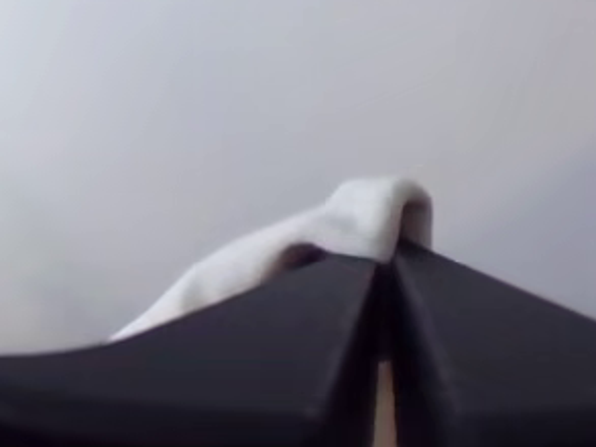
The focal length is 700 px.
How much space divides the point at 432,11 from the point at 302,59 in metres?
0.110

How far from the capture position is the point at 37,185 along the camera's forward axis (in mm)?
734

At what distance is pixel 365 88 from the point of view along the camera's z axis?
0.503 metres

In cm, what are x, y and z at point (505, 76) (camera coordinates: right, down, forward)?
(14.0, -9.8, 45.2)

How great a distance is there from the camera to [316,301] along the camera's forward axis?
0.248 feet

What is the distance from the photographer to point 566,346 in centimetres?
5.6

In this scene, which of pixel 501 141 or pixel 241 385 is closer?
pixel 241 385

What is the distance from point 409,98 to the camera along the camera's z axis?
492mm

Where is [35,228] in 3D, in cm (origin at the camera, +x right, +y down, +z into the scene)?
(-30.6, 1.6, 78.1)

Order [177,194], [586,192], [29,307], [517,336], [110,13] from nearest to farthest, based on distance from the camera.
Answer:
[517,336] < [586,192] < [110,13] < [177,194] < [29,307]

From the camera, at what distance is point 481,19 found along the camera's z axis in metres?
0.435

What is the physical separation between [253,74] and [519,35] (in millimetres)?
210

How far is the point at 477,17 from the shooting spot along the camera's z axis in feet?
1.426

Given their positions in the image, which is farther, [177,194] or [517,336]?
[177,194]

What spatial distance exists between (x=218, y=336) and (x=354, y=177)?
49.5cm

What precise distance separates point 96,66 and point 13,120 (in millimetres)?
156

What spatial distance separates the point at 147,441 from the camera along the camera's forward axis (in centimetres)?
4.2

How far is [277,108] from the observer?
0.546m

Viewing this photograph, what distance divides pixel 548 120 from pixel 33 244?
0.608 meters

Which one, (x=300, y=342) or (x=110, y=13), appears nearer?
(x=300, y=342)

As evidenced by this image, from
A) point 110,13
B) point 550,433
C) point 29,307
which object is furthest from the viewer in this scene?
point 29,307

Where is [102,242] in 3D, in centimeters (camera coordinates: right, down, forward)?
(-21.2, 2.7, 74.3)

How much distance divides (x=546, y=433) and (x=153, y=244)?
69.0cm
